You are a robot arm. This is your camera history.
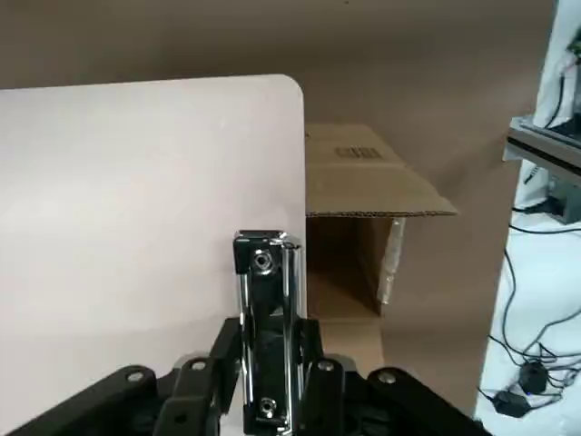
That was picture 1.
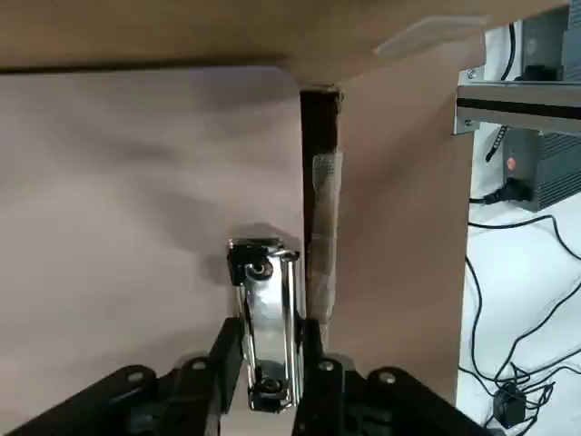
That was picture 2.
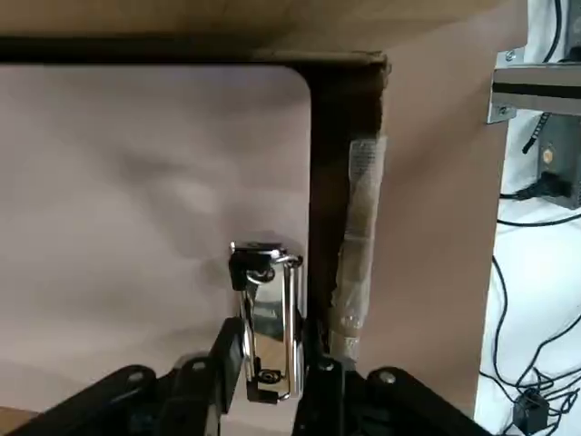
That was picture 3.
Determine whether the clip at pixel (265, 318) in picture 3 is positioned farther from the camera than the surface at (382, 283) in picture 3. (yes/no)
no
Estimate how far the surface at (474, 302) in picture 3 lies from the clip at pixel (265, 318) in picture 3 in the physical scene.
approx. 493 mm
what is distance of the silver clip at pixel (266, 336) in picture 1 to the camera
approx. 142 mm
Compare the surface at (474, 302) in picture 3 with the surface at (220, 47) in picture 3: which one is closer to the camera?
the surface at (220, 47) in picture 3
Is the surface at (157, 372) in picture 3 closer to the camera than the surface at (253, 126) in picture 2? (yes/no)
no
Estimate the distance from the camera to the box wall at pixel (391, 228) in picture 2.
approx. 477 mm
